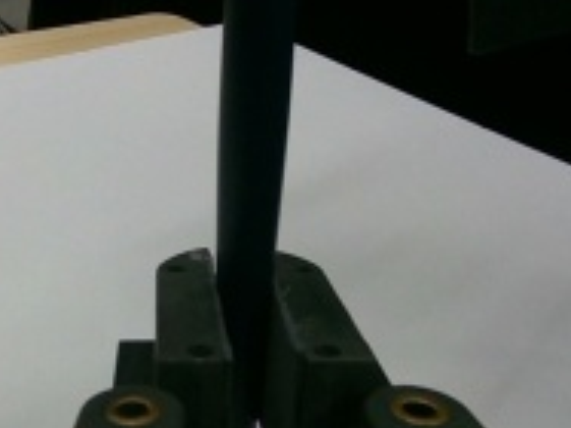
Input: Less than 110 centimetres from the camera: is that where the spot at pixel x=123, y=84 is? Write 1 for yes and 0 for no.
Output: 1
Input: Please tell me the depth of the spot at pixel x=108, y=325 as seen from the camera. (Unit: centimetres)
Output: About 26.3 centimetres from the camera.
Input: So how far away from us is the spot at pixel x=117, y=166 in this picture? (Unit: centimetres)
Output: Estimated at 37.1 centimetres.
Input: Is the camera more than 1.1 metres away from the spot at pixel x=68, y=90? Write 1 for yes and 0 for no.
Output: 0
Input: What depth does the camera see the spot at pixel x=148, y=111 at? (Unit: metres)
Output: Around 0.442 metres.
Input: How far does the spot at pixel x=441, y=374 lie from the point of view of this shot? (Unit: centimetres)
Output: 29.4 centimetres or so.
